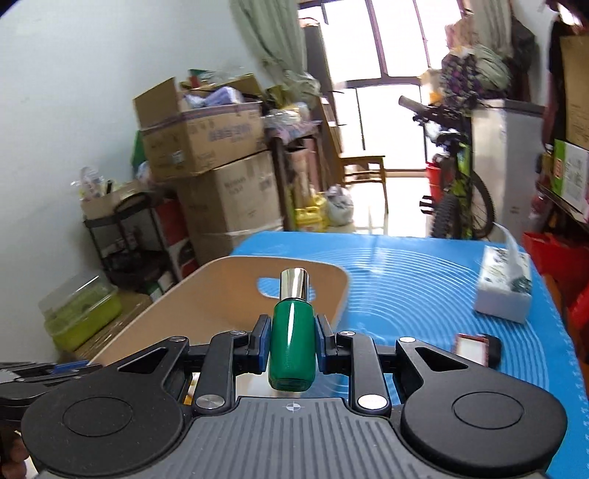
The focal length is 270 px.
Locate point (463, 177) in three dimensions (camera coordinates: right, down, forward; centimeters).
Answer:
(60.7, -29.3, 82.4)

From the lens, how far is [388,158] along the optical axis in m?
2.88

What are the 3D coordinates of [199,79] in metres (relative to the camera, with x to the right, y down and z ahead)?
(-0.596, -1.132, 1.389)

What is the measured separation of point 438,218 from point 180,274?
1050mm

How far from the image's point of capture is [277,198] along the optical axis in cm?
130.4

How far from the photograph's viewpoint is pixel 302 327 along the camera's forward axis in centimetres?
11.5

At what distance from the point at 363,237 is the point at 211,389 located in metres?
0.59

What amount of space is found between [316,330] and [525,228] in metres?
1.52

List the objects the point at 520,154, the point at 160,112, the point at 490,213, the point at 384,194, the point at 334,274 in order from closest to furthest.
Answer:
1. the point at 334,274
2. the point at 160,112
3. the point at 520,154
4. the point at 490,213
5. the point at 384,194

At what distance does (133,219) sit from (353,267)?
104.4 centimetres

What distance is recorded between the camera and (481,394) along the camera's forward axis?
5.1 cm

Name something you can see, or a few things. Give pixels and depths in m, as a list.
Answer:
- green bottle (292, 346): 0.109 m
- mat (423, 280): 0.436 m
- small red-and-black box (476, 348): 0.227 m
- tissue box (504, 287): 0.296 m

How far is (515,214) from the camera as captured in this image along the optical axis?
1.06m

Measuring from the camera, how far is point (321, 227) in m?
1.62

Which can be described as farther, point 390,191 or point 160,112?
point 390,191

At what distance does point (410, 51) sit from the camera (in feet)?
6.97

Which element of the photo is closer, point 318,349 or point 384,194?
point 318,349

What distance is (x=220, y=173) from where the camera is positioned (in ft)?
3.08
